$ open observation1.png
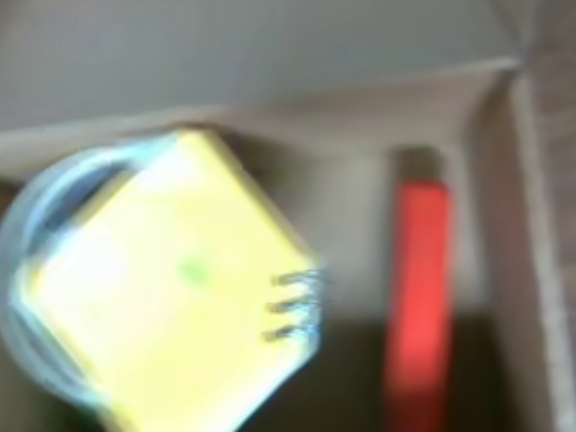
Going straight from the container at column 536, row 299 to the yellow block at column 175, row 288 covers 115 mm.
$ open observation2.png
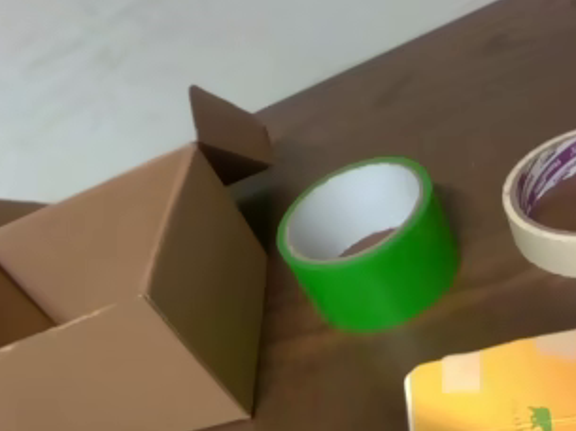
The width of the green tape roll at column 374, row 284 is 82 mm.
